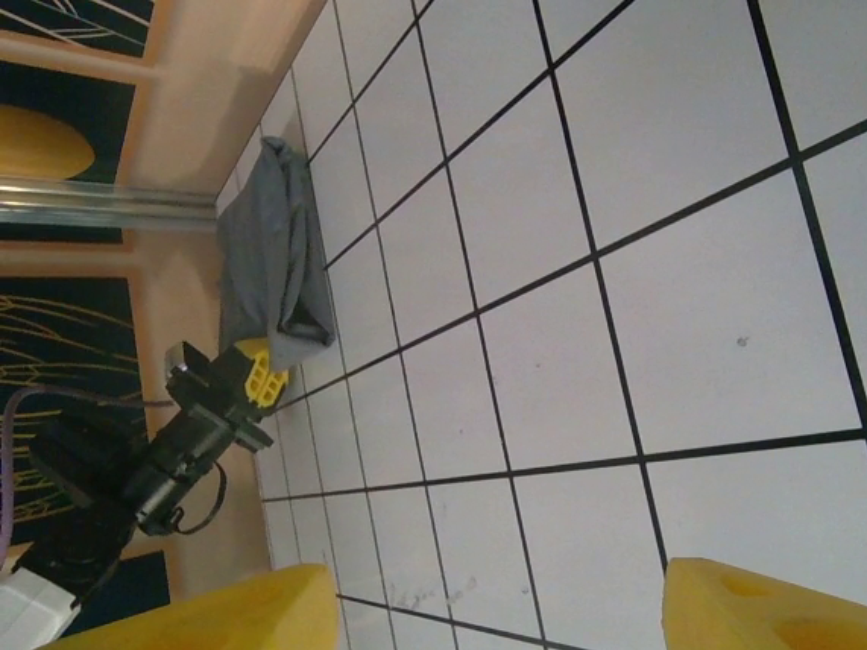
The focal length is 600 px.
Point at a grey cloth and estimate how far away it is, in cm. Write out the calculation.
Location: (275, 281)
Opposite edges: (272, 138), (278, 369)
Apparent span = sqrt((278 - 272)**2 + (369 - 138)**2) = 231 px
True span ~ 21.5 cm
Distance = focal length * true span / apparent span = 600 * 21.5 / 231 = 55.8 cm
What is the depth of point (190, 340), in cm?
79.4
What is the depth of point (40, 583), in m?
0.46
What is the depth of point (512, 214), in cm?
33.6
